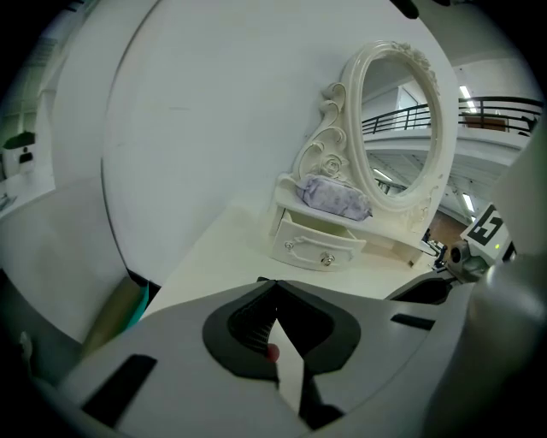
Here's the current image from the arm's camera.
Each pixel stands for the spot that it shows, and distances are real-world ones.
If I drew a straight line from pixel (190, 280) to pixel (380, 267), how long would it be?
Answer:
0.434 m
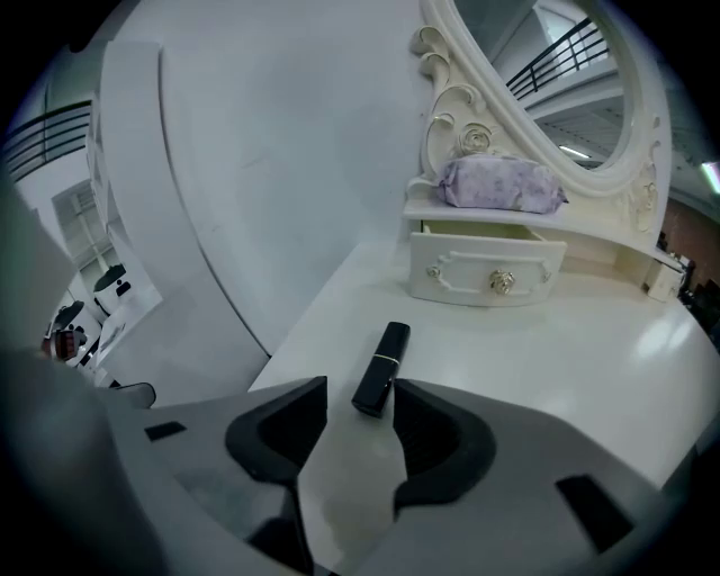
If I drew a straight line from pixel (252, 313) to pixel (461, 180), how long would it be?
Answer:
0.858 m
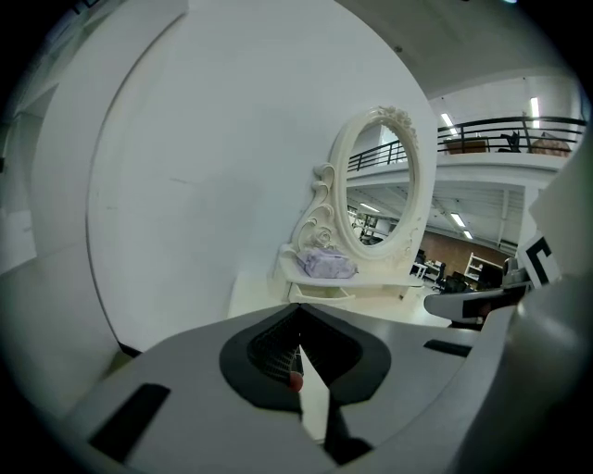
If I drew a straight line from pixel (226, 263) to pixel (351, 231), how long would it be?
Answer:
0.439 m
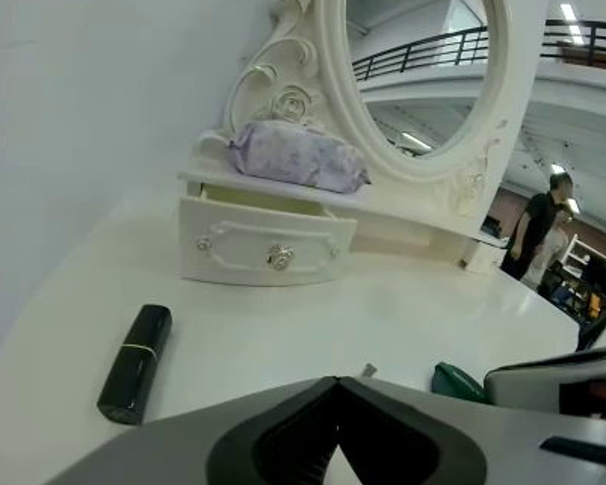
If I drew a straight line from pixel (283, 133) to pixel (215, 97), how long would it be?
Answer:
0.177 m
